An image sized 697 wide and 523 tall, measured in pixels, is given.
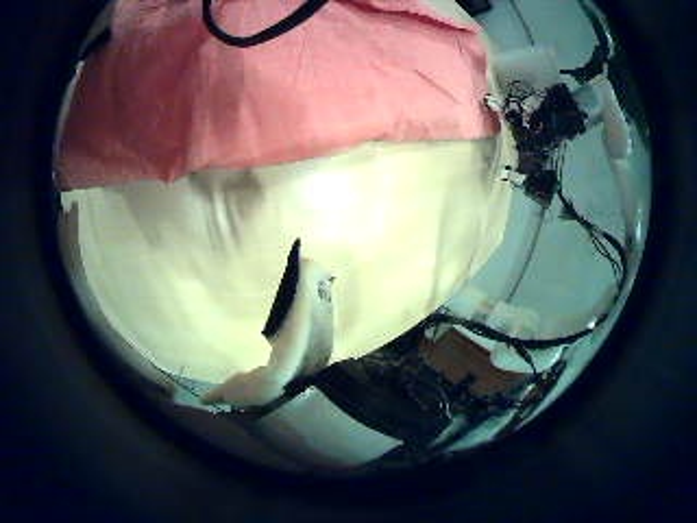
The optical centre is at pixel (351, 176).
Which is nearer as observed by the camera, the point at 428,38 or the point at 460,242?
the point at 428,38

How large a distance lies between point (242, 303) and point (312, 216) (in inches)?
4.78

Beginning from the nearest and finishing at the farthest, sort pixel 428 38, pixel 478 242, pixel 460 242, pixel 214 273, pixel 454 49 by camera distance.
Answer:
1. pixel 214 273
2. pixel 428 38
3. pixel 454 49
4. pixel 460 242
5. pixel 478 242

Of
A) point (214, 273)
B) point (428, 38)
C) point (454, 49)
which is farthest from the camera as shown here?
point (454, 49)

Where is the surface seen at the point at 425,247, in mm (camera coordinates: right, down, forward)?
(114, 108, 226)

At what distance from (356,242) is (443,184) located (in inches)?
6.03

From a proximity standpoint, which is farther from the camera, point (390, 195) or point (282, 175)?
point (390, 195)

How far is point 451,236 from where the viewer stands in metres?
0.259

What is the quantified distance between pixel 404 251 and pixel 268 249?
0.545 ft

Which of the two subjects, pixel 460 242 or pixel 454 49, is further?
pixel 460 242

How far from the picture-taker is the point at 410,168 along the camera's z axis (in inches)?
7.41

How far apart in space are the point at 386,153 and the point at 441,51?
0.605ft

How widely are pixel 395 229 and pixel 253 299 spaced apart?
175 millimetres

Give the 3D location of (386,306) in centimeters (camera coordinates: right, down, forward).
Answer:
(5.5, 20.0, 20.9)

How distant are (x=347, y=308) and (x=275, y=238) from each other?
0.453ft

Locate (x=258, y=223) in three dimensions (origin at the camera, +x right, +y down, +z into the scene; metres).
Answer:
(-0.077, 0.039, 0.122)

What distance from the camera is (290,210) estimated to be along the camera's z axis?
5.28 inches

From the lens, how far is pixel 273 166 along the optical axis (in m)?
0.124

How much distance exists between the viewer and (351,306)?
178 millimetres

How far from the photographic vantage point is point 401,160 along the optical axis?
0.592ft

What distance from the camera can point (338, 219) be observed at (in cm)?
15.5

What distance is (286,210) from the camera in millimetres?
132

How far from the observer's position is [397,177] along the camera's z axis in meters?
0.181
